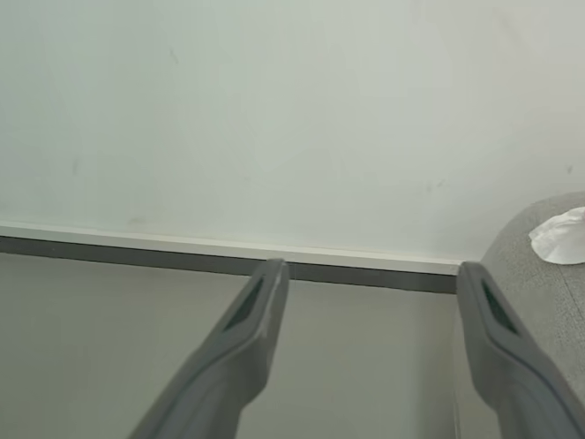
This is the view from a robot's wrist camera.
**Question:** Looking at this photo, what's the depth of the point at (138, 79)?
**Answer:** 0.657 m.

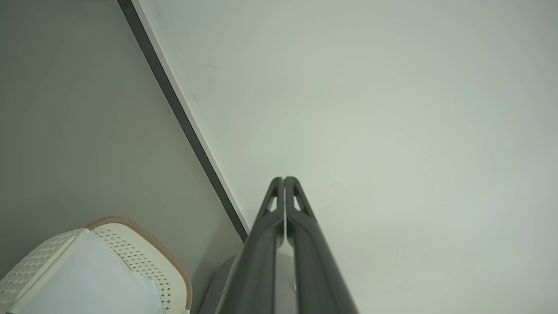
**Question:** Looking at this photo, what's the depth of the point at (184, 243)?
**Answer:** 0.681 m.

